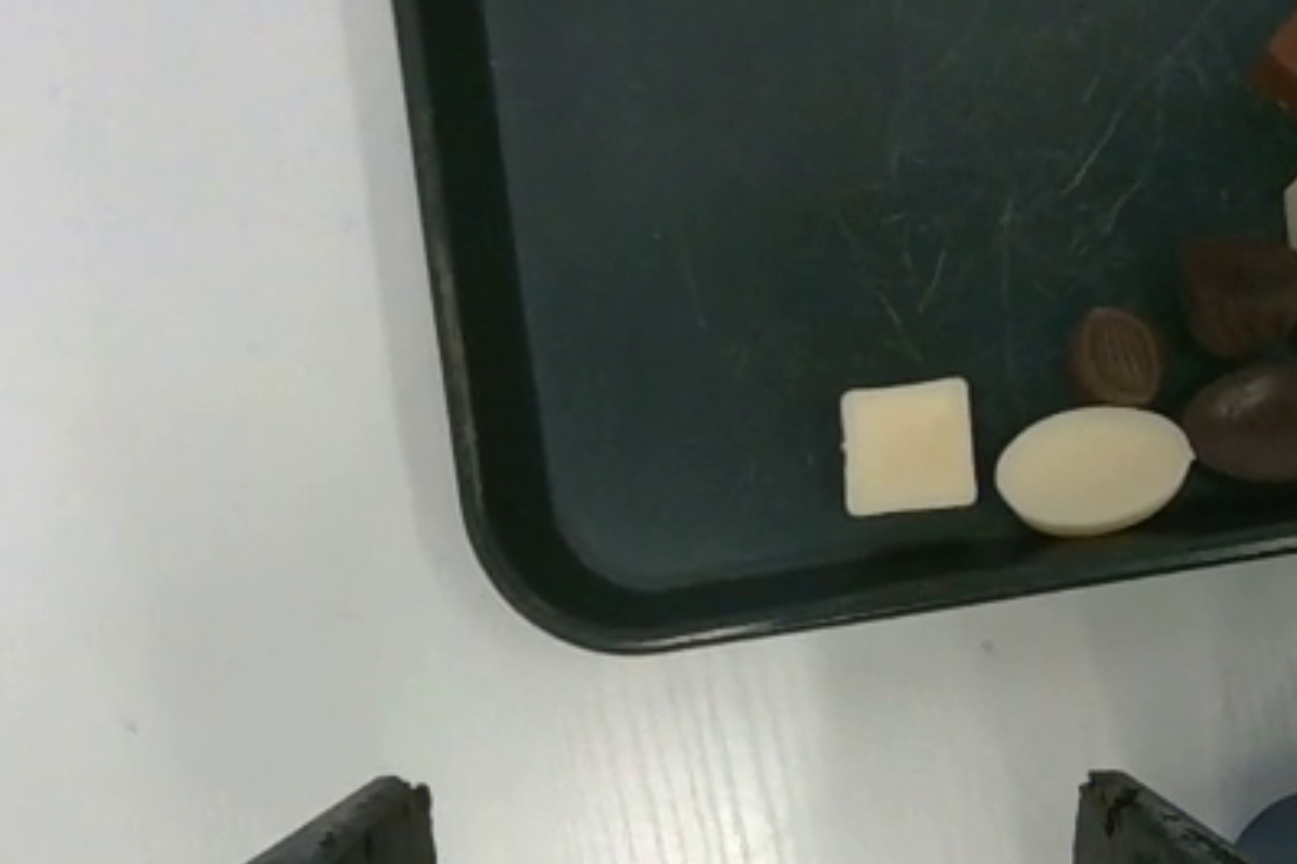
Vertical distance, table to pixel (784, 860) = 0.0 cm
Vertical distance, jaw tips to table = 16.9 cm
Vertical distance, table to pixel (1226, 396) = 1.7 cm
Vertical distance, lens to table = 31.7 cm
